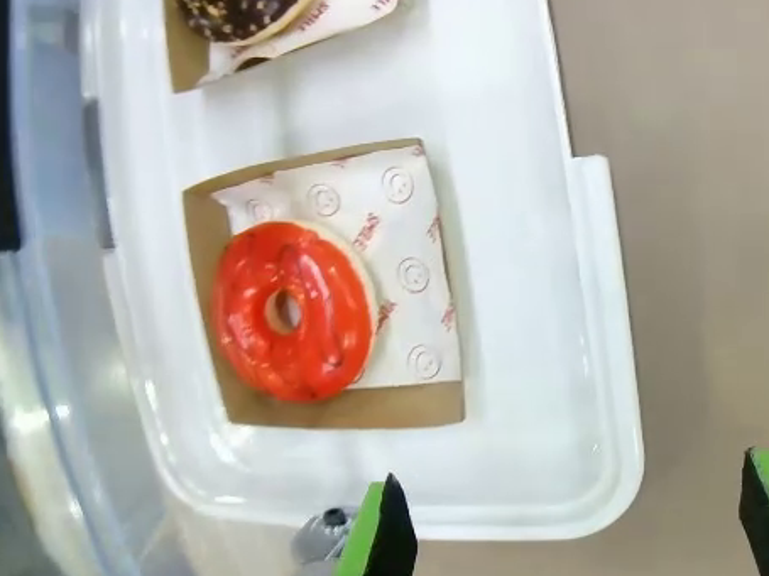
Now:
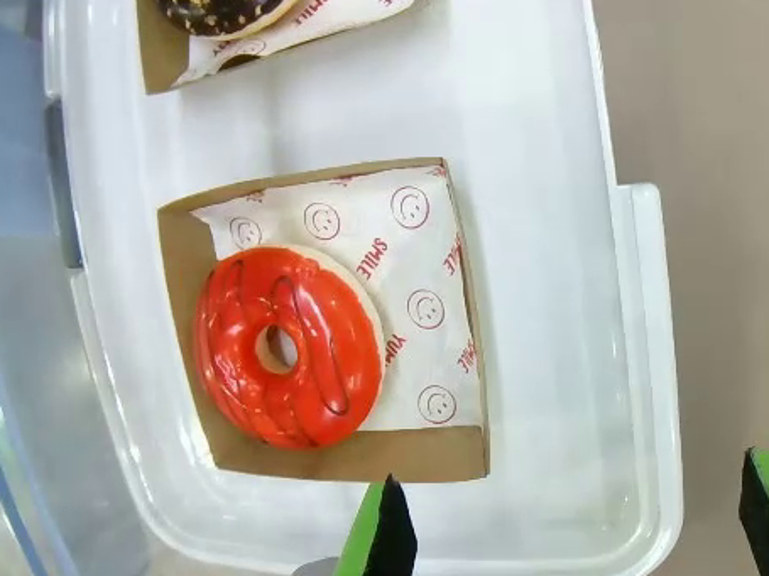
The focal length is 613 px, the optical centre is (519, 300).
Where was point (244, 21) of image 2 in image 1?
[255, 28]
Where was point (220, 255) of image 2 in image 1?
[235, 231]
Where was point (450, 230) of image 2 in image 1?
[431, 203]
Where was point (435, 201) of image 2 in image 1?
[418, 178]
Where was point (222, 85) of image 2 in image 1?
[238, 83]
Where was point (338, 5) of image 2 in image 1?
[336, 13]
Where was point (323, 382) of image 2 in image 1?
[322, 339]
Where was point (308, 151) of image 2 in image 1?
[312, 139]
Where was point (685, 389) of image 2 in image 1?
[645, 346]
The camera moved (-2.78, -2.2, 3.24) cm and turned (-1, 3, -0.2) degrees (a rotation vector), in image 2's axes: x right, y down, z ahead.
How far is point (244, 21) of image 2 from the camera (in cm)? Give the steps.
Same point in image 1: (255, 28)
Lens distortion: too large to triangulate
Estimated depth ≈ 22.1 cm
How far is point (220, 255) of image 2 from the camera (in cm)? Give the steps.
Same point in image 1: (235, 231)
Lens distortion: too large to triangulate
Estimated depth ≈ 27.5 cm
